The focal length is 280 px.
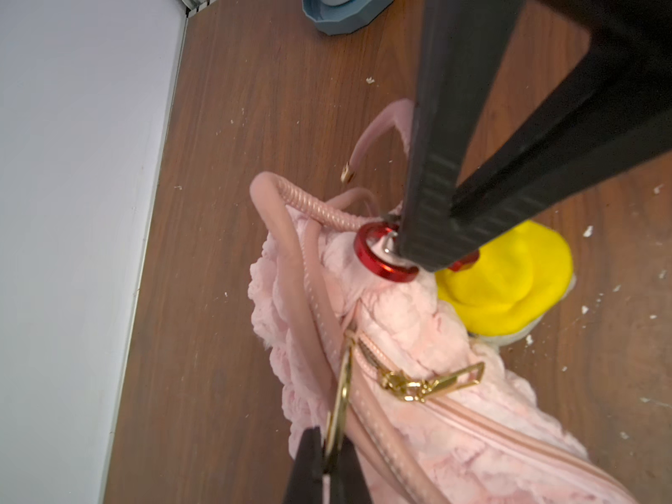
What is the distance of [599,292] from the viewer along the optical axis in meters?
0.189

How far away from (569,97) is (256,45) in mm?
473

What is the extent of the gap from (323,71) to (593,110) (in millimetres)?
339

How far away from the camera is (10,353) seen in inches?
13.66

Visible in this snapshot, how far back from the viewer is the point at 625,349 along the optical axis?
0.178m

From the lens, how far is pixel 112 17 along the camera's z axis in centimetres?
42.9

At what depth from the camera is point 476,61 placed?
0.174ft

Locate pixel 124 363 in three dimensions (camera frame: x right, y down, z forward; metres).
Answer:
(-0.332, 0.163, 0.423)

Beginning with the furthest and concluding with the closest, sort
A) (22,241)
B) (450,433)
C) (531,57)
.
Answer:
1. (22,241)
2. (531,57)
3. (450,433)

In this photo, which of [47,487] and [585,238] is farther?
[47,487]

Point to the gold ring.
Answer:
(340,401)

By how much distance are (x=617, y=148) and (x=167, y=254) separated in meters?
0.489

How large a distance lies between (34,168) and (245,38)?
34.0 cm

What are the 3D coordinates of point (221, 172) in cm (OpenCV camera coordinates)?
(-16.7, -10.6, 40.4)

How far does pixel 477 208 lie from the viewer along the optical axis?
0.076 meters

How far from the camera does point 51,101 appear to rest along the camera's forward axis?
36.9 cm

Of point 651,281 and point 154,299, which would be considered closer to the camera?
point 651,281

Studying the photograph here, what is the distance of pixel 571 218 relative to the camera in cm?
20.3
